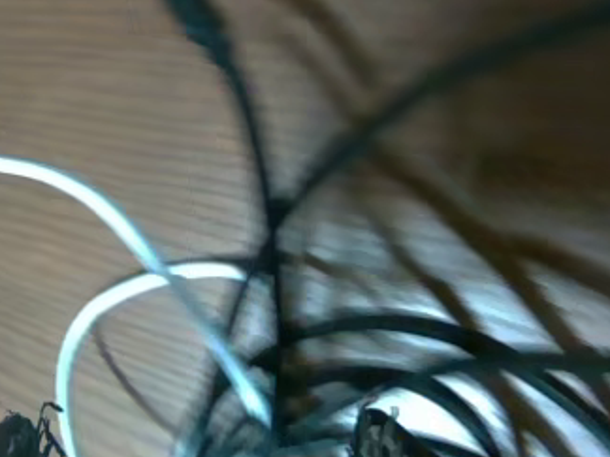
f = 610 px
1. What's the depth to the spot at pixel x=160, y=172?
about 0.161m
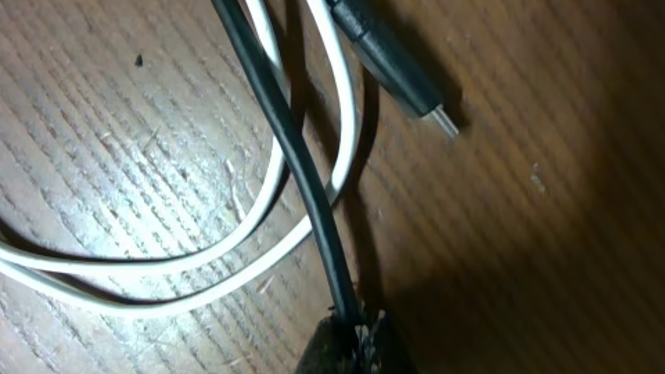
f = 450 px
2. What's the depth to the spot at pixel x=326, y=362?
about 0.075m
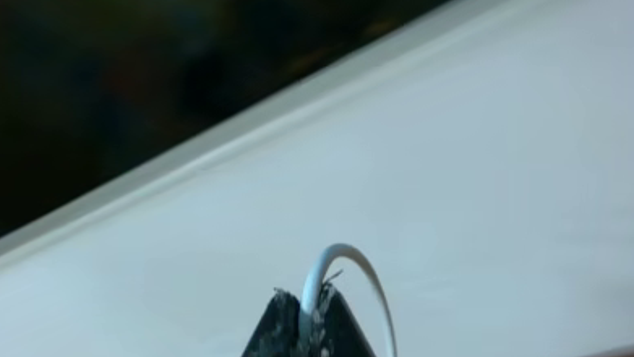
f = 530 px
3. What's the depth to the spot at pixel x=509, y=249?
about 0.504m
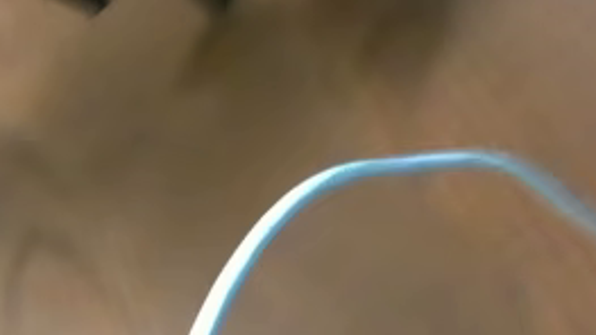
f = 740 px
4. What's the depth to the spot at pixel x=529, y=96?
about 0.456m
